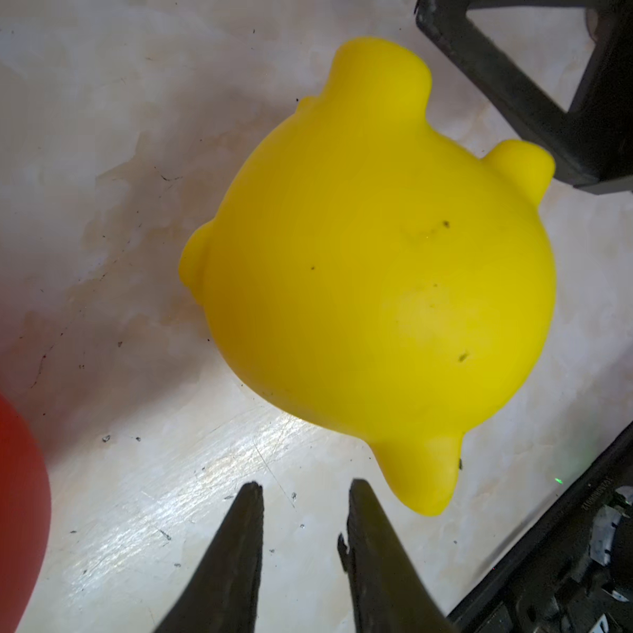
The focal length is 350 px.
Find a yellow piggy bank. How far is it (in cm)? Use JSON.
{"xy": [366, 271], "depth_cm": 8.1}
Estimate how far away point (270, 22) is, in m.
0.167
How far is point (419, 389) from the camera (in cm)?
8.7
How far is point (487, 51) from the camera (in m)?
0.116
